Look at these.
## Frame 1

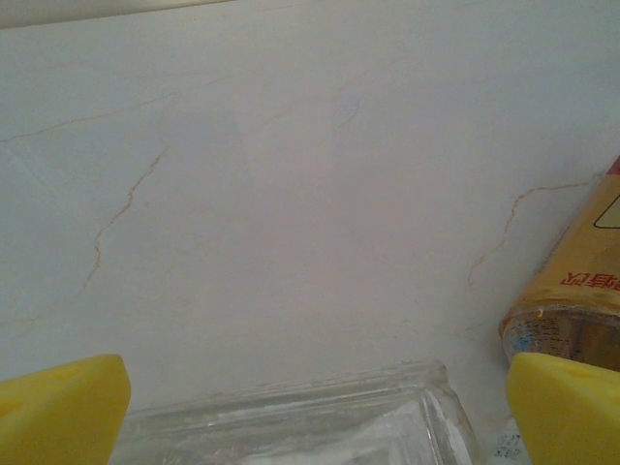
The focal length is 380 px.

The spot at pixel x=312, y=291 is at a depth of 7 in.
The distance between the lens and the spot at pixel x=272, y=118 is 10 in.
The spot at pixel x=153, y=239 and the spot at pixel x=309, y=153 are 4 in apart.
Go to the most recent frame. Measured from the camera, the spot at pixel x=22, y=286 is 7 in away.
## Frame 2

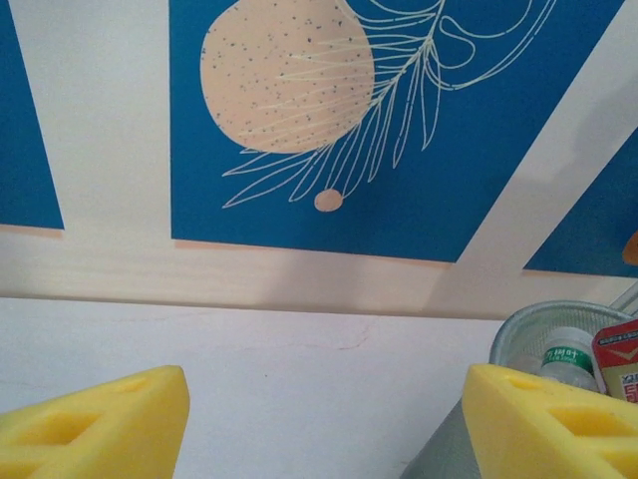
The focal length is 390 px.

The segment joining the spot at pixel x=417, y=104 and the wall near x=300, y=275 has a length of 11 in.
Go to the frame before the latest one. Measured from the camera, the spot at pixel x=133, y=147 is 10 in away.
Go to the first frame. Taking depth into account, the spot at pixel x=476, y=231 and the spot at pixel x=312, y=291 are 3 in apart.
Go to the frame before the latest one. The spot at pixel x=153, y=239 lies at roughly 8 in from the camera.
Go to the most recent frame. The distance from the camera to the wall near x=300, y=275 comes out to 23 in.
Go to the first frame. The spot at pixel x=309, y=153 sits 9 in from the camera.
